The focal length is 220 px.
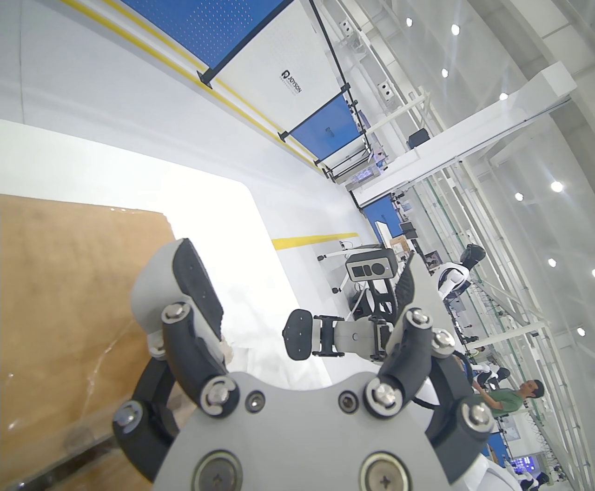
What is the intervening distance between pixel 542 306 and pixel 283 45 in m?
7.238

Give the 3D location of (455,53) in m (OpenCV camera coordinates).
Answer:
(3.298, -4.120, 4.350)

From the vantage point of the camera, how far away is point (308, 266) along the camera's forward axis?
2.284m

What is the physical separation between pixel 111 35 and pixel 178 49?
19.81 inches

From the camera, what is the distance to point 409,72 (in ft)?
16.698

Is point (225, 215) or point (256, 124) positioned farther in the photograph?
point (256, 124)

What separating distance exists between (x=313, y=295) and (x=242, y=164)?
4.514 feet

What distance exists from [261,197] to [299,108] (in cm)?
142.4

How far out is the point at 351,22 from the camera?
4540mm

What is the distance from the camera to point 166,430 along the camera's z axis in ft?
0.214

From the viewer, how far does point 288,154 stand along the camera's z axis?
10.385 ft

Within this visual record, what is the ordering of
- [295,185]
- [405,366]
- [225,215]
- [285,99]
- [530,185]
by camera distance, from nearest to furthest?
[405,366], [225,215], [285,99], [295,185], [530,185]

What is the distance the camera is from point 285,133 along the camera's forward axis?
299.5 centimetres

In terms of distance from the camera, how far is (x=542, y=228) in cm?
456.8

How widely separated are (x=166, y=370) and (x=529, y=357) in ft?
25.549

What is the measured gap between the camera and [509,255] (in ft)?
16.857

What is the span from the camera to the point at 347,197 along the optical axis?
5.359 metres

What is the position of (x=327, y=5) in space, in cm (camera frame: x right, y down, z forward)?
(55.4, -514.1, 440.2)

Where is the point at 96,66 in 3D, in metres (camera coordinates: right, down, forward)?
(-1.085, -0.952, 1.063)

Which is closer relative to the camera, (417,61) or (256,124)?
(256,124)

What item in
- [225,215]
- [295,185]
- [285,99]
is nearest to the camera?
[225,215]

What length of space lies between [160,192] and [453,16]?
658.7 centimetres

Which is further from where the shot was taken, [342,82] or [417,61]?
[417,61]
